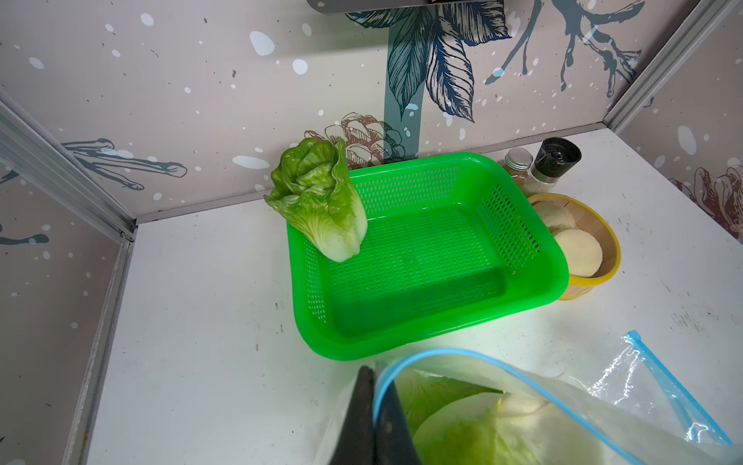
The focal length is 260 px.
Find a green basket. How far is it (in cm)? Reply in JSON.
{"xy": [442, 322], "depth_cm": 32.1}
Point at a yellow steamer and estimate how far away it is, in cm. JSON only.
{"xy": [610, 258], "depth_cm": 41.0}
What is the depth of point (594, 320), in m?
0.421
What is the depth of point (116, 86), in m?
0.369
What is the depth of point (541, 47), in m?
0.537
